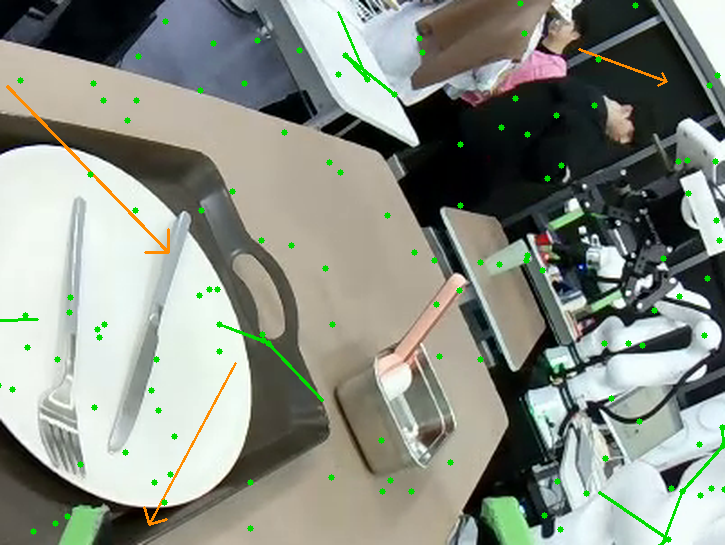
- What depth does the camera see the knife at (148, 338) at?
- 429 mm
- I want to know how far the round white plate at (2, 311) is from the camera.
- 332 mm
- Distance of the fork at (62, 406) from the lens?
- 336 mm
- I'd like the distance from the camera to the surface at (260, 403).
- 529 mm
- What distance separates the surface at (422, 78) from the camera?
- 2095 mm
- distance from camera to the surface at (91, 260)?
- 417 mm
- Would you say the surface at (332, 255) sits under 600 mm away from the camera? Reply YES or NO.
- NO
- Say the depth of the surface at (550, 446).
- 2127 mm
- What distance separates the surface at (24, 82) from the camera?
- 451 mm
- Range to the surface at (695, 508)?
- 906 mm
